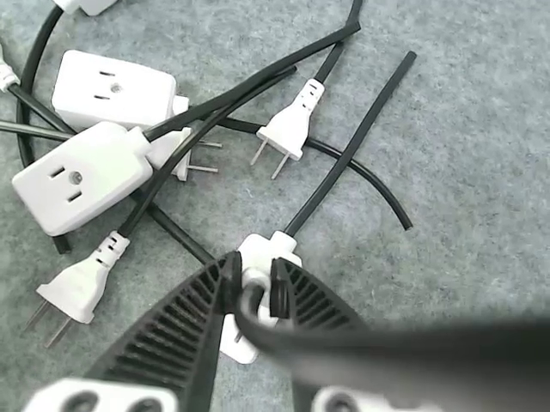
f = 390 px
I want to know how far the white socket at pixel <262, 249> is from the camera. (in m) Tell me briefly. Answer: Maybe 0.167m.
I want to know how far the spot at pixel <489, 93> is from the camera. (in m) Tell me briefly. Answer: Maybe 0.221m.
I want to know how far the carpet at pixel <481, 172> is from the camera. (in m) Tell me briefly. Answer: Maybe 0.209m.
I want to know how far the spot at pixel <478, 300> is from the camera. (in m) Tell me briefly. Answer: Maybe 0.192m.
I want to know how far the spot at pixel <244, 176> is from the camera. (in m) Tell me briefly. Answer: Maybe 0.193m.
